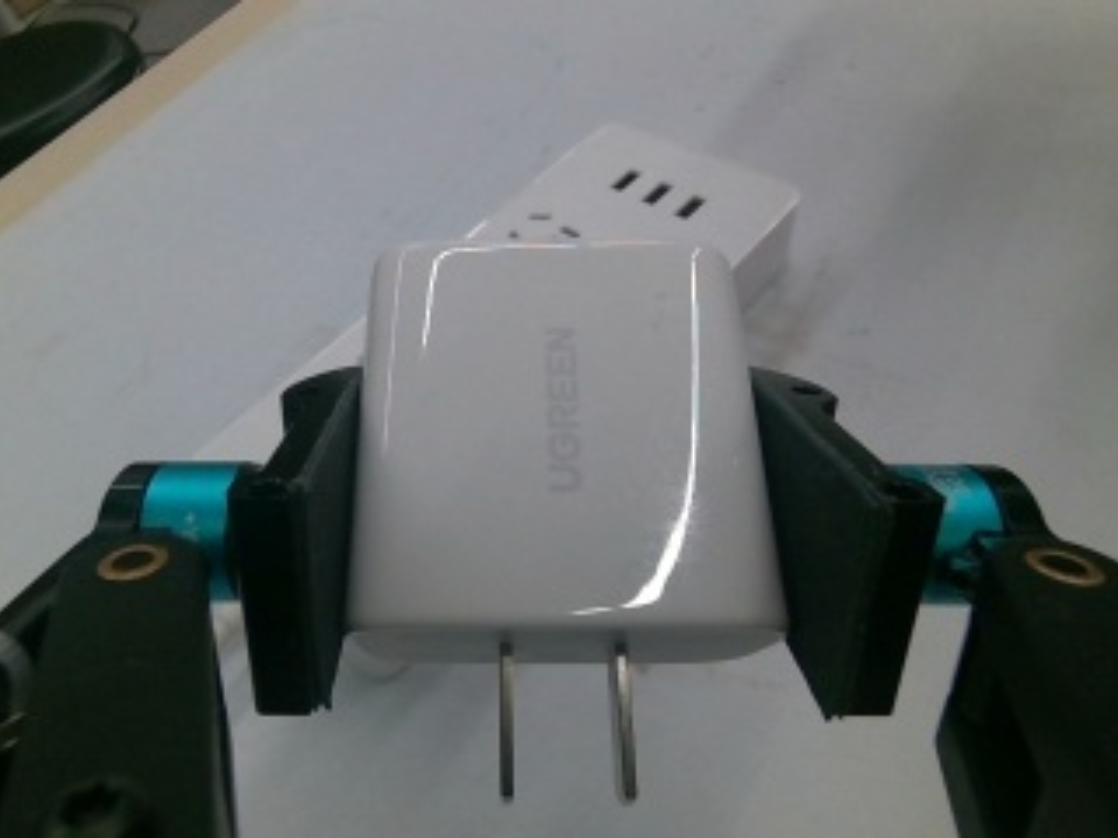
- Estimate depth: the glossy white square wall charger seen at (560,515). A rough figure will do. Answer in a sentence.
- The glossy white square wall charger seen at (560,515) has a depth from the camera of 91 mm.
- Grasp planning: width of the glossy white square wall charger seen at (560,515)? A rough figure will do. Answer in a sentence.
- To fit around the glossy white square wall charger seen at (560,515), the fingers should spread 50 mm.
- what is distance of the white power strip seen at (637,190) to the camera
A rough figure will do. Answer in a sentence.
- From where the picture was taken, the white power strip seen at (637,190) is about 277 mm away.
